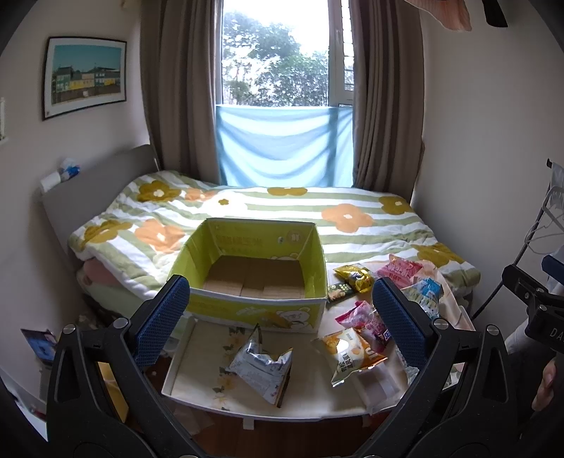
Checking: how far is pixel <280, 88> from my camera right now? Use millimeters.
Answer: 1463 mm
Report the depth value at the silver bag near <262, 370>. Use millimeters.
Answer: 274 mm
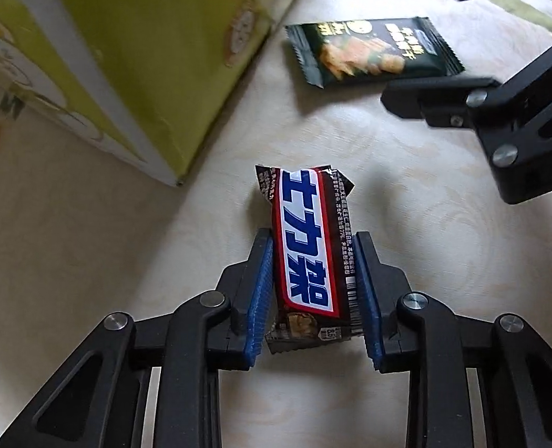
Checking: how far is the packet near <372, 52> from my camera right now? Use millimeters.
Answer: 148 mm
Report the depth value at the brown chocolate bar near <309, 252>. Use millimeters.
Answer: 115 mm
